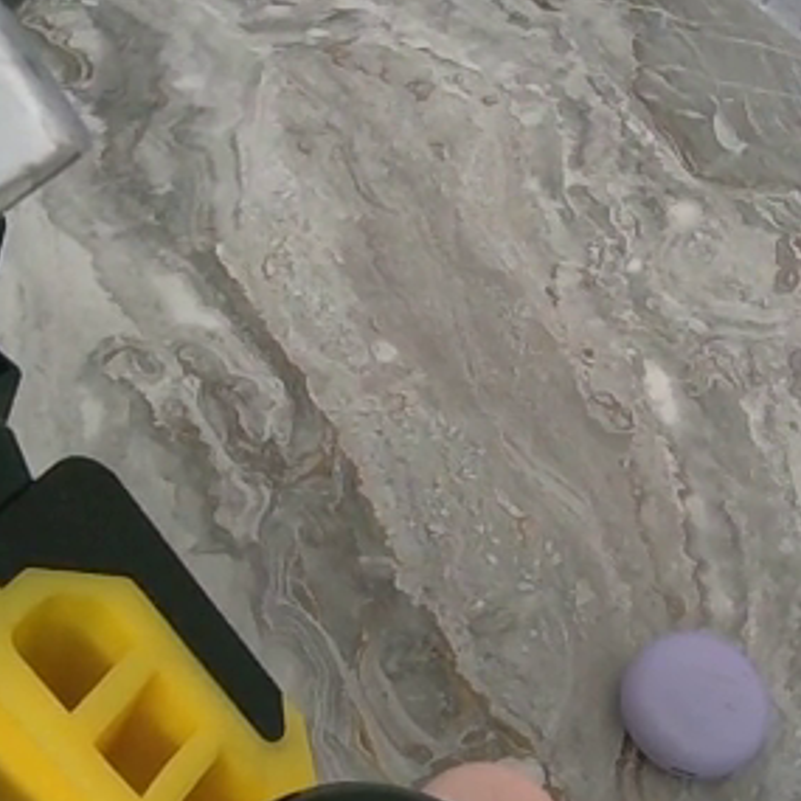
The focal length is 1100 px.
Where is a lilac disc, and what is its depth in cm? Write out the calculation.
Location: (695, 692)
Opposite edges: (649, 645), (740, 766)
Apparent size = sqrt((740 - 649)**2 + (766 - 645)**2) = 151 px
Physical size ~ 4.8 cm
Depth = focal length * physical size / apparent size = 1100 * 4.8 / 151 = 35.0 cm
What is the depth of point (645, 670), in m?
0.363
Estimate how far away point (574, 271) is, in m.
0.483
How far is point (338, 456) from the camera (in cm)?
40.9
